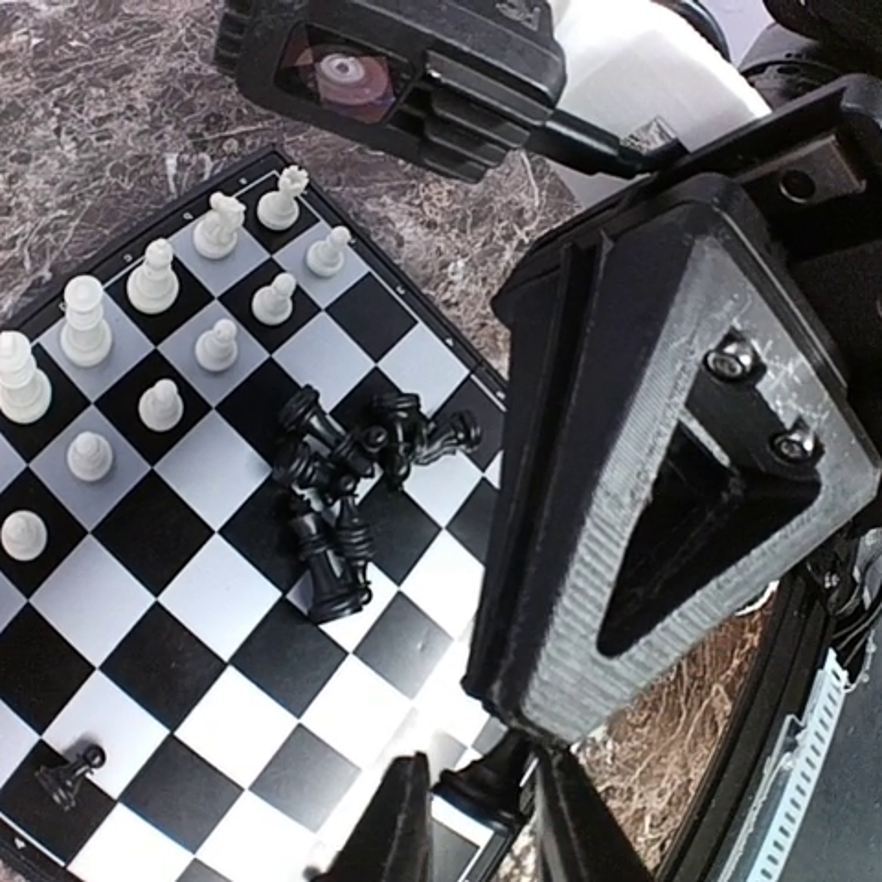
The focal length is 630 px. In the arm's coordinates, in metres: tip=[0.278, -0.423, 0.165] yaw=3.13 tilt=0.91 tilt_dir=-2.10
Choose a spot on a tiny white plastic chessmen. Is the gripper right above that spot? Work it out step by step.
Tiny white plastic chessmen: pixel (151, 285)
Where the gripper would land: (484, 777)
Gap right in the image ≈ -0.063 m
Gap up in the image ≈ 0.141 m
Image right, in the arm's axes = (cos(yaw), sin(yaw)) = (cos(3.13), sin(3.13)) = (-1.000, 0.012)
Image up, in the arm's axes = (-sin(yaw), cos(yaw)) = (-0.012, -1.000)
Move = gap right × image right + gap up × image up = -0.063 × (-1.000, 0.012) + 0.141 × (-0.012, -1.000) = (0.061, -0.142) m
Goal = tip + move = (0.278, -0.423) + (0.061, -0.142) = (0.339, -0.565) m
Distance to move = √(0.061² + (-0.142)²) = 0.155 m
Lined up (within 0.02 m)? 0.155 ≥ 0.02, so no
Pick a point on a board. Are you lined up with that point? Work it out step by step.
Board: pixel (157, 642)
Where the gripper would land: (484, 777)
Gap right in the image ≈ -0.043 m
Gap up in the image ≈ 0.022 m
Image right, in the arm's axes = (cos(yaw), sin(yaw)) = (cos(3.13), sin(3.13)) = (-1.000, 0.012)
Image up, in the arm's axes = (-sin(yaw), cos(yaw)) = (-0.012, -1.000)
Move = gap right × image right + gap up × image up = -0.043 × (-1.000, 0.012) + 0.022 × (-0.012, -1.000) = (0.043, -0.023) m
Goal = tip + move = (0.278, -0.423) + (0.043, -0.023) = (0.321, -0.446) m
Distance to move = √(0.043² + (-0.023)²) = 0.049 m
Lined up (within 0.02 m)? 0.049 ≥ 0.02, so no
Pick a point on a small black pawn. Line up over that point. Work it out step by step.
Small black pawn: pixel (63, 781)
Where the gripper would land: (484, 777)
Gap right in the image ≈ -0.074 m
Gap up in the image ≈ -0.027 m
Image right, in the arm's axes = (cos(yaw), sin(yaw)) = (cos(3.13), sin(3.13)) = (-1.000, 0.012)
Image up, in the arm's axes = (-sin(yaw), cos(yaw)) = (-0.012, -1.000)
Move = gap right × image right + gap up × image up = -0.074 × (-1.000, 0.012) + (-0.027) × (-0.012, -1.000) = (0.074, 0.026) m
Goal = tip + move = (0.278, -0.423) + (0.074, 0.026) = (0.352, -0.397) m
Distance to move = √(0.074² + 0.026²) = 0.078 m
Lined up to begin with (within 0.02 m)? 0.078 ≥ 0.02, so no
